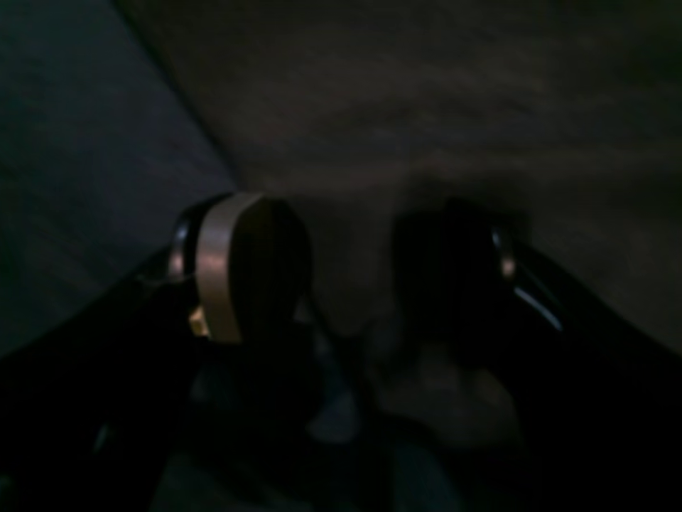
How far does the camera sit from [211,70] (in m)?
0.12

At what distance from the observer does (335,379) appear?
5.24 inches

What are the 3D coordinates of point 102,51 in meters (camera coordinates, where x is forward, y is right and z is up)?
(0.125, -0.076, 0.065)

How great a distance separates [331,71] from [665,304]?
0.403 ft

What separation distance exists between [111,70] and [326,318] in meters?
0.11

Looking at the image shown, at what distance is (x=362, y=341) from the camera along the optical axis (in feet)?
0.43

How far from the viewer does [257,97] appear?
0.12m

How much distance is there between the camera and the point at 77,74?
0.13 meters

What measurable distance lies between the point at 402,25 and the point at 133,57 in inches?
3.31

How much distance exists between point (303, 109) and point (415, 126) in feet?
0.11

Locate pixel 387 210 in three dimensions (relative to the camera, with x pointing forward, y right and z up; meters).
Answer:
(0.122, 0.015, 0.014)

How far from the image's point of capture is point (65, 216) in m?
0.14

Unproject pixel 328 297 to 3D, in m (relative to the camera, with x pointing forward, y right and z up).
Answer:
(0.130, -0.004, -0.014)

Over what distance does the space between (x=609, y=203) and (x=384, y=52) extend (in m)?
0.08

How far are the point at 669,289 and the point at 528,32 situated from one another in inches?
3.41

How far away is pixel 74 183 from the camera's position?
0.13 meters

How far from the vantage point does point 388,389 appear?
0.13 m

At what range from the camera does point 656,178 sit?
0.361 ft
